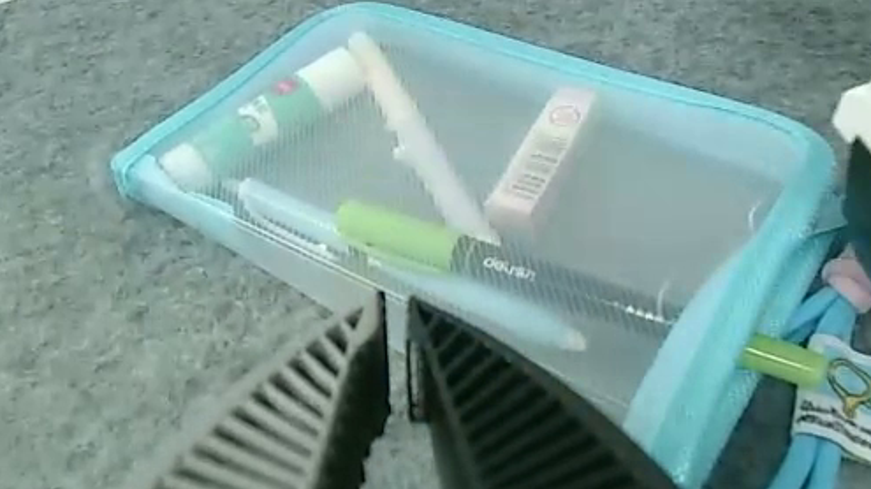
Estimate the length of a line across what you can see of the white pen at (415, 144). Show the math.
Actual size ≈ 1.8 cm
Opposite edges: (395, 157), (434, 133)
Size in the image = √((434 − 395)² + (157 − 133)²) = 46 px
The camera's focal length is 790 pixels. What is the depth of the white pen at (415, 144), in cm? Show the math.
Depth = focal length × actual size ÷ size in the image = 790 × 1.8 ÷ 46 = 30.9 cm
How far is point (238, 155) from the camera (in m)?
0.303
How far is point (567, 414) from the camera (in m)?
0.098
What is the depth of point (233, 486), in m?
0.086
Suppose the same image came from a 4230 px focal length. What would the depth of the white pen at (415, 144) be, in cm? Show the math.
Depth = focal length × actual size ÷ size in the image = 4230 × 1.8 ÷ 46 = 165.5 cm
